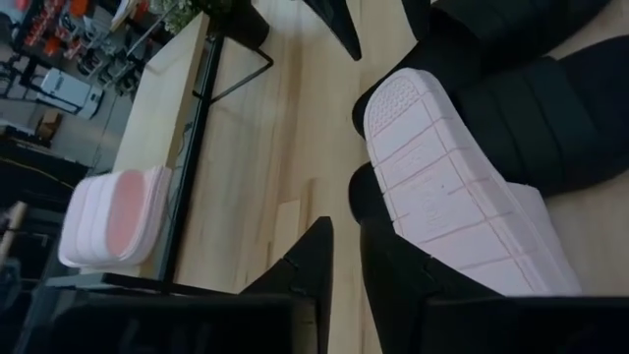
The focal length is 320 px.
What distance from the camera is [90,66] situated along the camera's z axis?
124.94 inches

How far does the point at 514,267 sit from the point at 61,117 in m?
6.68

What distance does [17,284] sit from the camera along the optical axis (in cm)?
233.7

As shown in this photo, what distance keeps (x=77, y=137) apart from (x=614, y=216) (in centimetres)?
639.0

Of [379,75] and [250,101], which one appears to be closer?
[379,75]

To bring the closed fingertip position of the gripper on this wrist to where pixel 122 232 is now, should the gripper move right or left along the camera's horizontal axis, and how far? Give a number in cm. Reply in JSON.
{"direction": "left", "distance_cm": 20.6}

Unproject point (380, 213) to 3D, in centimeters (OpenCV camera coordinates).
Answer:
(6.3, 3.3, 31.1)

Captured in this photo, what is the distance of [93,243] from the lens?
0.32 meters

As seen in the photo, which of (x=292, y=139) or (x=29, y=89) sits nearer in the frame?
(x=292, y=139)

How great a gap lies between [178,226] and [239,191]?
0.552 feet

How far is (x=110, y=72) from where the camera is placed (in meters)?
3.21

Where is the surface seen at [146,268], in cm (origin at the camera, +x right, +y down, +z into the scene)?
(-18.1, 9.5, 33.7)

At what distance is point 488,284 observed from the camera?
208 mm

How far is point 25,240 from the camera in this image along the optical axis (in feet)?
7.29

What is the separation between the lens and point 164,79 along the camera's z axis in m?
0.50

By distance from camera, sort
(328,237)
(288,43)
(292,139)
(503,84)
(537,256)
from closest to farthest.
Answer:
(328,237) → (537,256) → (503,84) → (292,139) → (288,43)

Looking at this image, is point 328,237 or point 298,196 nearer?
point 328,237

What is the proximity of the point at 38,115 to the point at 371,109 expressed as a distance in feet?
21.56

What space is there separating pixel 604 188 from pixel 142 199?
40.8cm

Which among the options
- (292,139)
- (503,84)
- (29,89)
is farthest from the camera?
(29,89)

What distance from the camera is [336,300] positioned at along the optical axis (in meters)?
0.34

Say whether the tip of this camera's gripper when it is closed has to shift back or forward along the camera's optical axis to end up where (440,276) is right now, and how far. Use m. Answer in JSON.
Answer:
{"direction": "back", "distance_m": 0.044}

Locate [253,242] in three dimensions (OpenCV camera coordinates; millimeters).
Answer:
(-92, 91, 462)

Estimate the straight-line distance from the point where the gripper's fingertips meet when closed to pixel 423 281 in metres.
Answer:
0.05

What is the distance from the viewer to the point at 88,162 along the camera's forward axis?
14.746 ft

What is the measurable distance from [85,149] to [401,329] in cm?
597.3

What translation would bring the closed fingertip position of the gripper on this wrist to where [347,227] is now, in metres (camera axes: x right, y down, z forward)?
(0.025, 0.036, 0.256)
